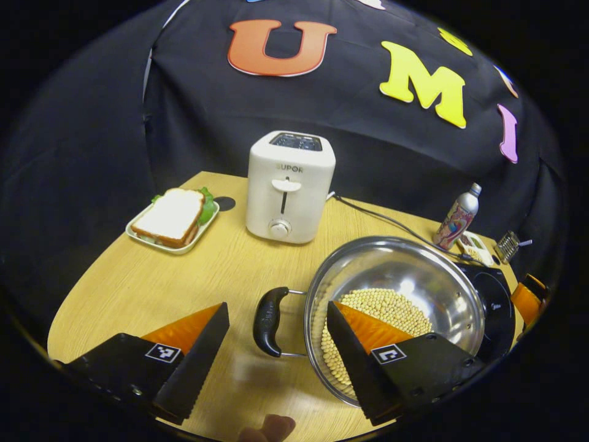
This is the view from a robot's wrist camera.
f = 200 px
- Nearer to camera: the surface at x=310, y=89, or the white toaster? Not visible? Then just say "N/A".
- The white toaster
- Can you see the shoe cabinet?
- No
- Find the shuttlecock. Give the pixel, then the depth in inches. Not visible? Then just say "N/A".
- N/A
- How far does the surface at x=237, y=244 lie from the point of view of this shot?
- Around 11.3 inches
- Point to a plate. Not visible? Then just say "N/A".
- x=200, y=232
